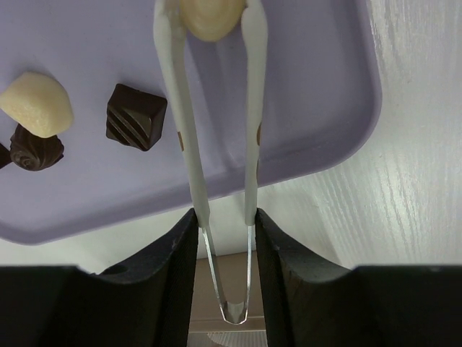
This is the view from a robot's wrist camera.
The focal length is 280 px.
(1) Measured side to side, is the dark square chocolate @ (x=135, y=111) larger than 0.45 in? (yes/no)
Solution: Yes
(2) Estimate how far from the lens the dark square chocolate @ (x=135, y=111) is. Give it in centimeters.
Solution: 13.3 cm
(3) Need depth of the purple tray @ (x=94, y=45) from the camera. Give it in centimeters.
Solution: 12.8 cm
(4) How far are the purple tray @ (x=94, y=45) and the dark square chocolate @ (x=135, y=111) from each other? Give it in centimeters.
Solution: 3.5 cm
